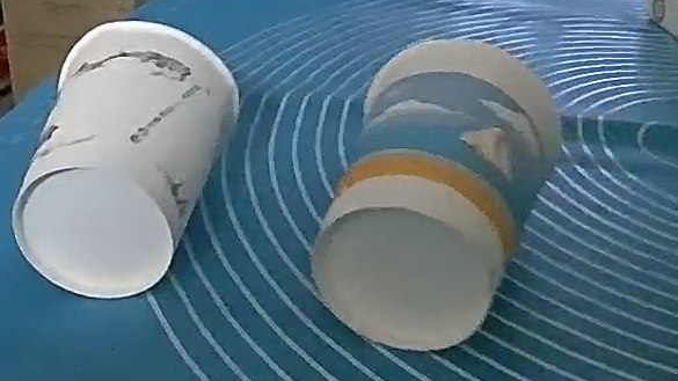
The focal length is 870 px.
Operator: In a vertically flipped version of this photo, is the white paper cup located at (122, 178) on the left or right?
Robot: left
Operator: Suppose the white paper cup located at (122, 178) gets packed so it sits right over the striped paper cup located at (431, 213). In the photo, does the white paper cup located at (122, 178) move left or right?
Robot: right
